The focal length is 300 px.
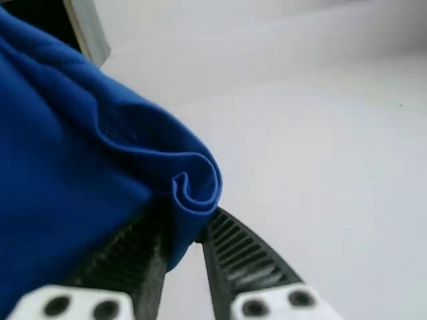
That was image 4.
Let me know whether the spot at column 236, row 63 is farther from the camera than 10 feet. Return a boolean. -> false
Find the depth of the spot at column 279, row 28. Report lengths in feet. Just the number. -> 4.1
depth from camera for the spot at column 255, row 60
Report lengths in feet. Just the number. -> 4.2
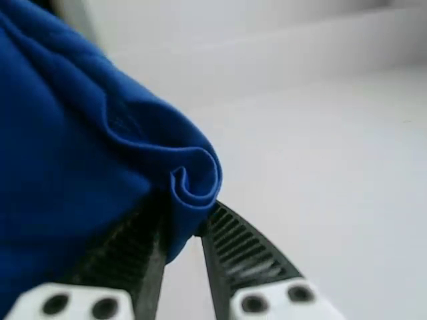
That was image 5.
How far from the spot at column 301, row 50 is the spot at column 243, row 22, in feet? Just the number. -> 0.8
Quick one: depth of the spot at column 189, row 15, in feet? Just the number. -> 3.6
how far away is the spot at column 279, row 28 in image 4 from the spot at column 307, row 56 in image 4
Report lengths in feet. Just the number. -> 0.5
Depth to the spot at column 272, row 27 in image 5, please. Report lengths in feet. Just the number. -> 3.6
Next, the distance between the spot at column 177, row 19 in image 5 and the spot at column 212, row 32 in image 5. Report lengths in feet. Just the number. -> 0.4
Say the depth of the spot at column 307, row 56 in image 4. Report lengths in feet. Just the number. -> 4.2
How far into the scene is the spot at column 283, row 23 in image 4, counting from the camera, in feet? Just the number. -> 4.1
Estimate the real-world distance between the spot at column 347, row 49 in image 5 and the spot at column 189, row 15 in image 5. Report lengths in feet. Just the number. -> 1.9
